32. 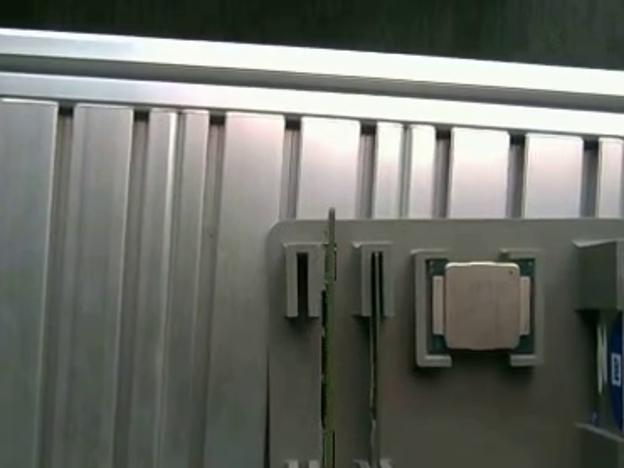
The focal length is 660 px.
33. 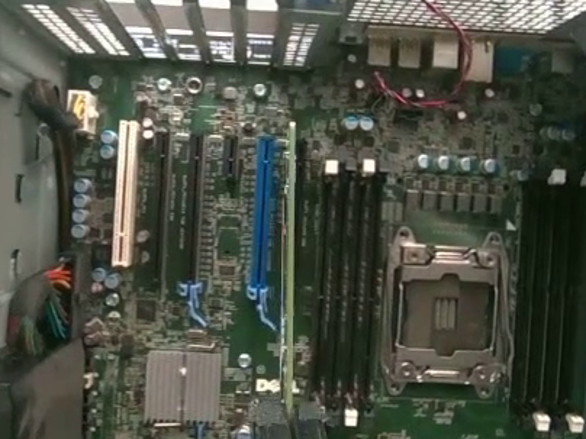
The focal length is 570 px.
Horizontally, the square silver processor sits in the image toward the left.
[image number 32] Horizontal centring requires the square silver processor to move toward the left.
